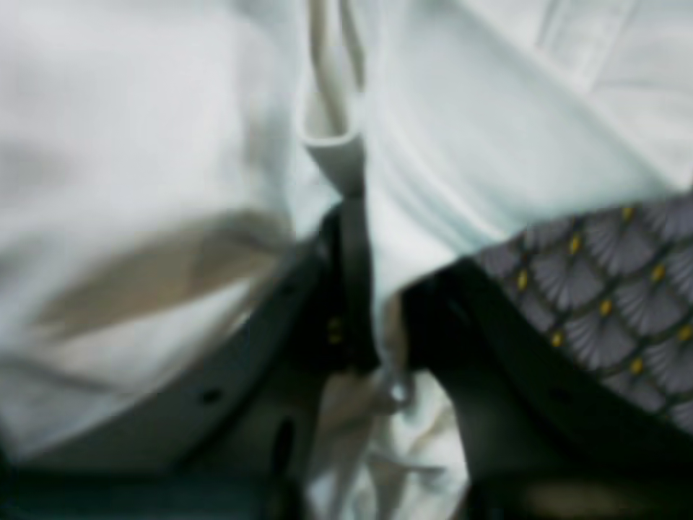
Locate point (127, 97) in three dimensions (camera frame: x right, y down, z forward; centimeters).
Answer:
(-6.2, -4.7, 12.1)

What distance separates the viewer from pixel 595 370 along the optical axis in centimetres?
15.8

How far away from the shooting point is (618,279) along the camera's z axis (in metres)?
0.152

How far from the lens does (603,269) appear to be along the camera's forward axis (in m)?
0.152

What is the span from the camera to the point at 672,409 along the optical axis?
6.24 inches

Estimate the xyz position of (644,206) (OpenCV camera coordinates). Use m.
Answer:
(0.120, -0.022, 0.147)

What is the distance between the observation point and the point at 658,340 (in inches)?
6.12

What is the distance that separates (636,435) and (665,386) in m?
0.155

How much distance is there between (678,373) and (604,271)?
0.195 ft

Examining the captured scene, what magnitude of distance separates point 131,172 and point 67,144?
0.019m

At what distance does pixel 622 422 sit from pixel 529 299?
11.2 centimetres

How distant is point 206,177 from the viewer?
12.0 centimetres

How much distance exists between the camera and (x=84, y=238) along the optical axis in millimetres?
119

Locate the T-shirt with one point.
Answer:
[504,130]

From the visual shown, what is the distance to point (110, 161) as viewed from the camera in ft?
0.396
